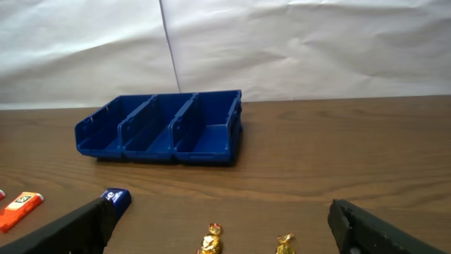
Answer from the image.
How far ahead along the tool axis is the orange box @ (29, 200) from the TCP in centimeters? 18.5
Looking at the image, how far left or right of the fingertips is the blue tray @ (171, 127) in centimeters? left by 9.3
Determine, in the wrist camera frame, whether the TCP must shift up or down to point straight at the orange box @ (29, 200). down
how far forward must the claw go to be level with the blue tray @ (171, 127)
(in centimeters) 26.4
Is the target, the orange box @ (29, 200), left or right of where the fingers are? left
